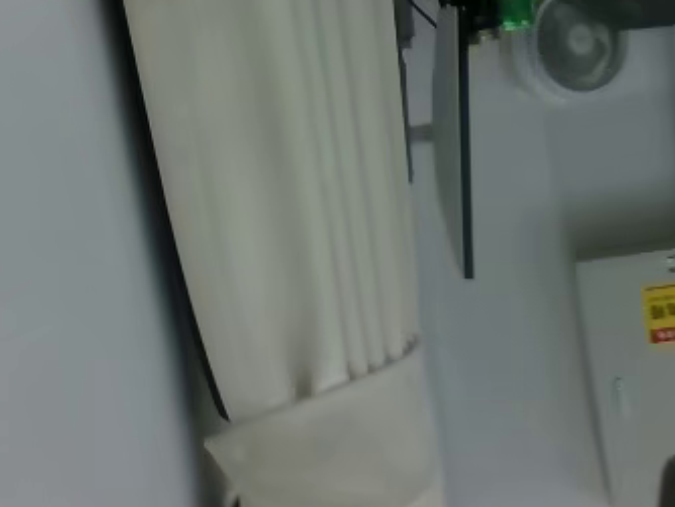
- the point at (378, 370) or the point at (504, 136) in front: the point at (378, 370)
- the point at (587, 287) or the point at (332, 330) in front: the point at (332, 330)
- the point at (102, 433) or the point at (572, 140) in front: the point at (102, 433)
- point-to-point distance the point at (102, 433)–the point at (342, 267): 8.8 inches
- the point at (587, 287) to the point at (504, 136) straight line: 18.9 inches
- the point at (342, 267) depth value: 34.1 inches
